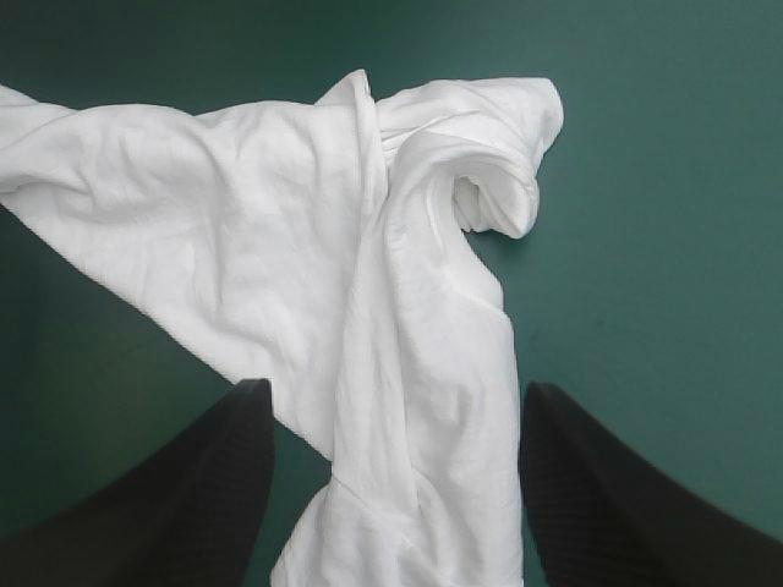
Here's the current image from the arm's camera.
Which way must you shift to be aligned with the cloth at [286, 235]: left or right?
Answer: Left.
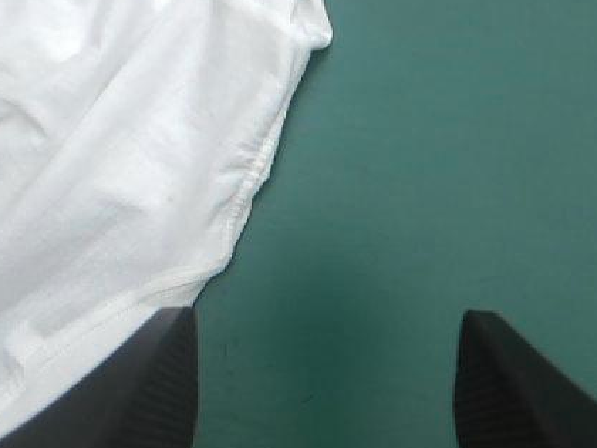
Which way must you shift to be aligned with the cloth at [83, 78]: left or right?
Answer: Left.
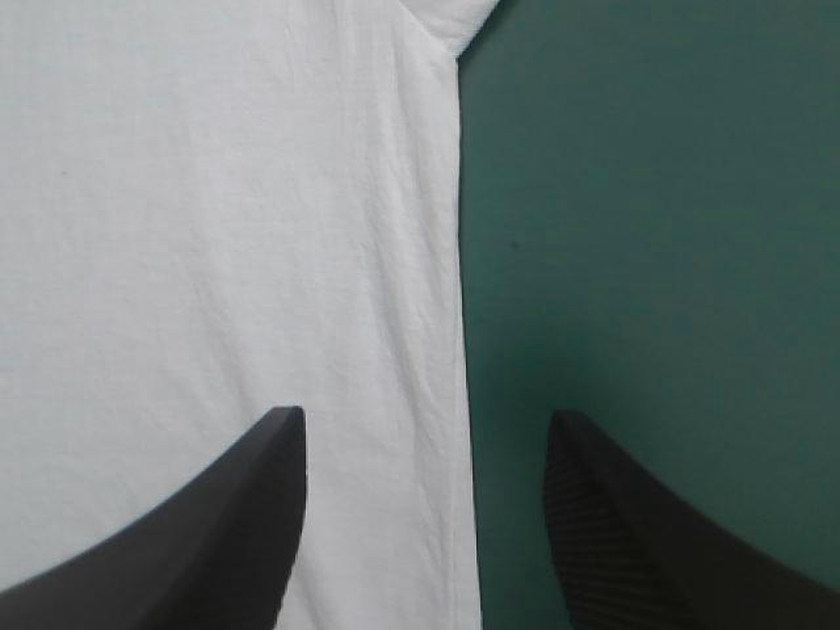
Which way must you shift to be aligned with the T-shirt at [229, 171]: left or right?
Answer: Left.
